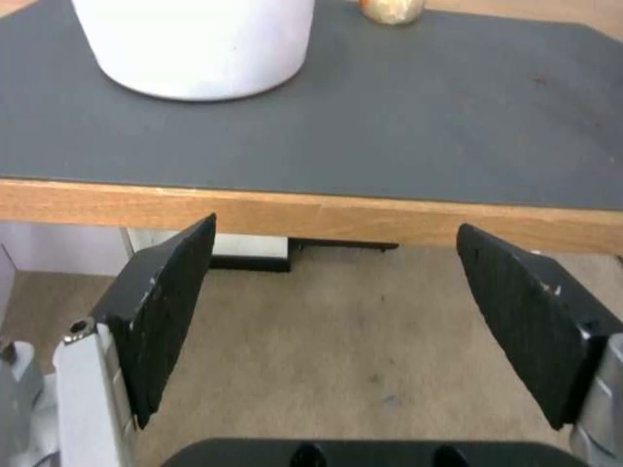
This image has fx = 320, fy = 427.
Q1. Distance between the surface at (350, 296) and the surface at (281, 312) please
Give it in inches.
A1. 10

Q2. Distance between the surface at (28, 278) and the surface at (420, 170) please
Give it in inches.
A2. 55

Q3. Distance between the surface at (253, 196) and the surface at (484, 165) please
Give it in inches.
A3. 6

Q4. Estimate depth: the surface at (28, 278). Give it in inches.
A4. 43

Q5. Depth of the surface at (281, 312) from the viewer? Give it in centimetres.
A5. 104

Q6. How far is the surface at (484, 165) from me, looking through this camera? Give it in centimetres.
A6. 23

